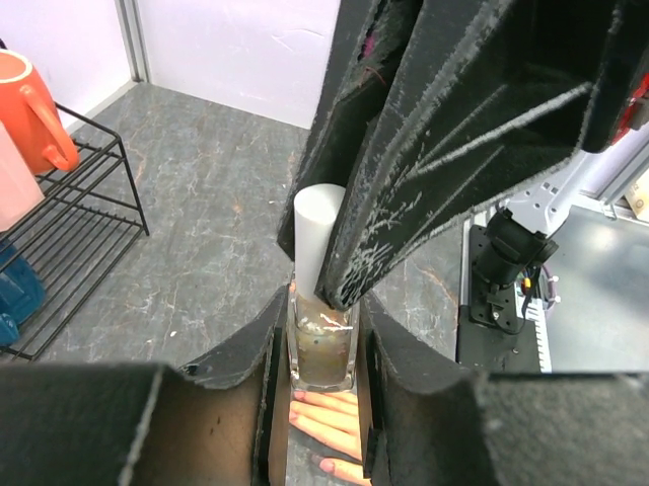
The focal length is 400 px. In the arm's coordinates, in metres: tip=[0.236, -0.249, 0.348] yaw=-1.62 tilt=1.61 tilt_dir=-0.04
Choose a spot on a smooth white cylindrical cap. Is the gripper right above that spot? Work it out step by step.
Smooth white cylindrical cap: pixel (316, 238)
Going straight down, the gripper lands at: (325, 294)
Error right in the image ≈ -0.008 m
Error up in the image ≈ -0.020 m (measured parallel to the ground, though from here the point appears above the landing spot)
Image right, in the arm's axes = (cos(yaw), sin(yaw)) = (cos(-1.62), sin(-1.62)) = (-0.049, -0.999)
Image up, in the arm's axes = (-sin(yaw), cos(yaw)) = (0.999, -0.049)
Move = error right · image right + error up · image up = -0.008 · (-0.049, -0.999) + (-0.020) · (0.999, -0.049) = (-0.020, 0.009) m
Goal = tip + move = (0.236, -0.249) + (-0.020, 0.009) = (0.216, -0.240) m
Length of the move = √((-0.020)² + 0.009²) = 0.022 m
Lined up (within 0.02 m)? 0.022 ≥ 0.02, so no
